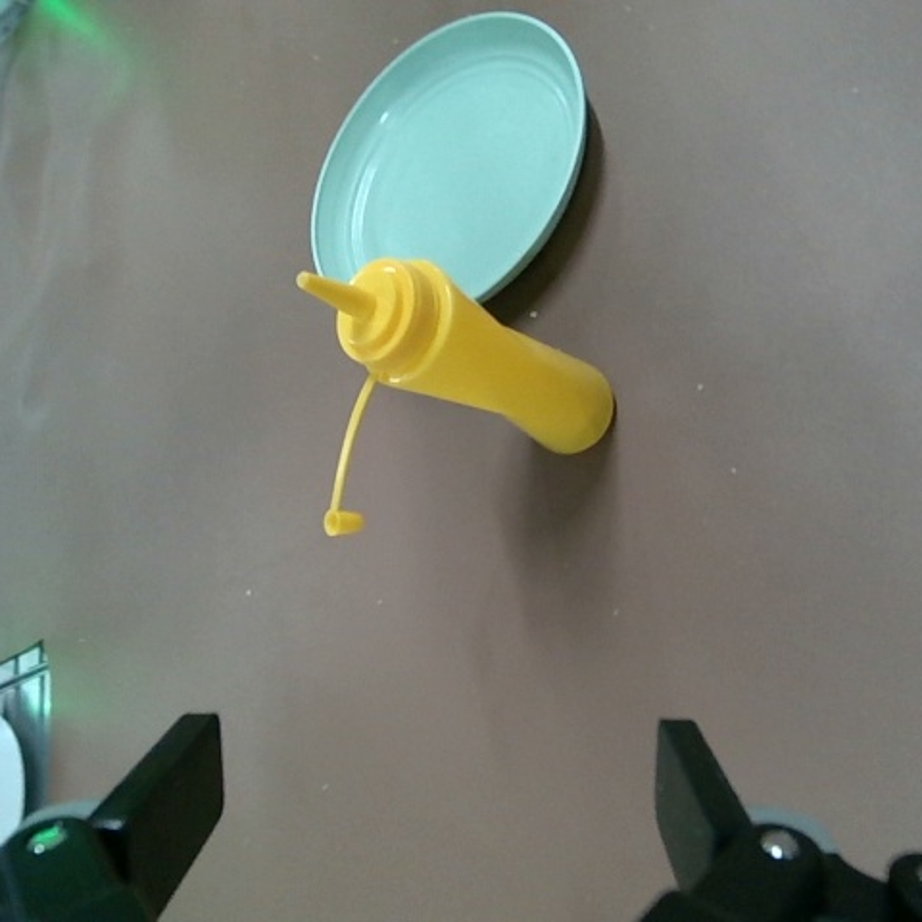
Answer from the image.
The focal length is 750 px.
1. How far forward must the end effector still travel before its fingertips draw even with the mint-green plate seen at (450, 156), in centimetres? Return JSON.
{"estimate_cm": 32.0}
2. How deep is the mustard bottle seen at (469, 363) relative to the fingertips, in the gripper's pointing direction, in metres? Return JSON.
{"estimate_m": 0.121}
